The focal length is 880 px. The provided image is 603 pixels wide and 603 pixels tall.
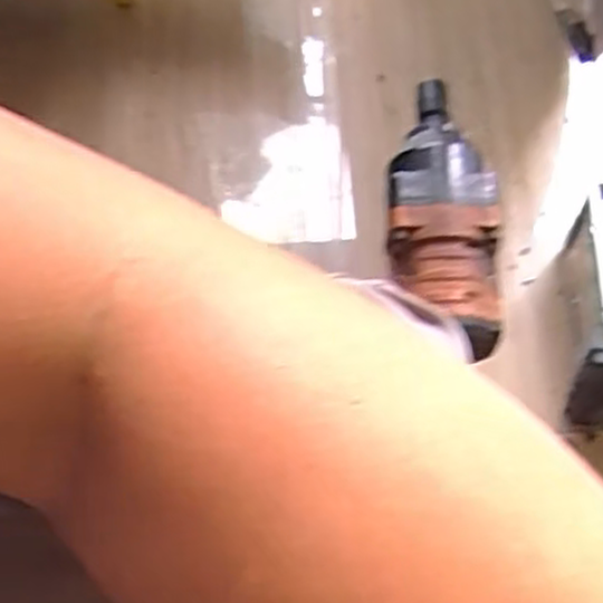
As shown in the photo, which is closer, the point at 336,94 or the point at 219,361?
the point at 219,361

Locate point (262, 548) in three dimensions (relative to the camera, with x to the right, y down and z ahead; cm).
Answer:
(-0.7, 4.8, 17.2)

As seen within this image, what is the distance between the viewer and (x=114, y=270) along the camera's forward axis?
0.593ft

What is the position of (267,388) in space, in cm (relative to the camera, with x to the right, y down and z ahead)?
(-0.6, 1.7, 17.4)

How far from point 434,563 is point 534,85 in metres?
0.90

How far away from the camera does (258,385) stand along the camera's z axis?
17.4 centimetres

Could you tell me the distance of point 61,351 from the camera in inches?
7.06

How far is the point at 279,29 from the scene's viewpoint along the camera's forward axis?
3.729 feet

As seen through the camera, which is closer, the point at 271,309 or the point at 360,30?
the point at 271,309

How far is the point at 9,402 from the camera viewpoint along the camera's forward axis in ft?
0.60

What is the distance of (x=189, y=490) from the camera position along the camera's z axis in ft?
0.57

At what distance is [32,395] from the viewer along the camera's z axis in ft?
0.60

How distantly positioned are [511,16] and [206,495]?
33.49 inches

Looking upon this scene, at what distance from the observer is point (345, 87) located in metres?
0.97

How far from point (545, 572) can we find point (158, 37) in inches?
35.06

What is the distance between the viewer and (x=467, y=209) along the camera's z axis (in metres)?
0.53

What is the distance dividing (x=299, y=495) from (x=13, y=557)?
0.435 ft

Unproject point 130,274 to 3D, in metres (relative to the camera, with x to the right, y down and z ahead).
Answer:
(-0.034, -0.005, 0.181)

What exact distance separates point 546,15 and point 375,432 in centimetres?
82.6

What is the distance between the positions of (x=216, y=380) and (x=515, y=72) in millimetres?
886

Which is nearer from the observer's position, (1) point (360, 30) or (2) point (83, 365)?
(2) point (83, 365)
